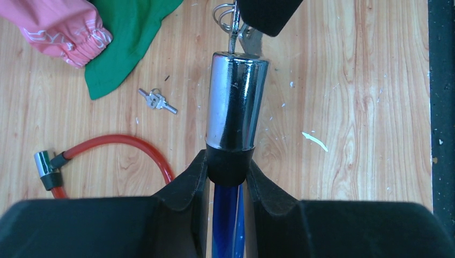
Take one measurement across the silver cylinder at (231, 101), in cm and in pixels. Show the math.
True size ~ 2.2 cm
Edge pixels: (209, 100), (260, 104)
Size in the image = sqrt((260 - 209)**2 + (104 - 100)**2) = 51 px
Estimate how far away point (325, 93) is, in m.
0.261
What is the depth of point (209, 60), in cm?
30.6
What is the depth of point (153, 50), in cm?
33.3
